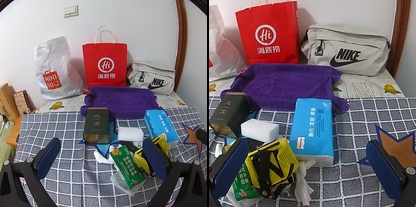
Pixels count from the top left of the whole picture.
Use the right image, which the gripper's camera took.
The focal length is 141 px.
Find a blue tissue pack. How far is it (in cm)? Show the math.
Pixel: (313, 127)
Opposite edges: (291, 132), (333, 132)
Size in the image = 333 - 291 = 42 px
Physical size ≈ 8.5 cm
Distance from the camera = focal length · physical size / size in the image = 141 · 8.5 / 42 = 28.5 cm
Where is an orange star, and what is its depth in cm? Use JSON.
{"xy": [398, 147], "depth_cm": 28.5}
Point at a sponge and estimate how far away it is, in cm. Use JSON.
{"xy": [260, 129], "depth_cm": 30.1}
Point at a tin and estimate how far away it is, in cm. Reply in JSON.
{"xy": [229, 115], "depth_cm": 31.1}
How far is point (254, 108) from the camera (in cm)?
40.7
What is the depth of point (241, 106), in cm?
35.0
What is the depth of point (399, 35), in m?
0.539
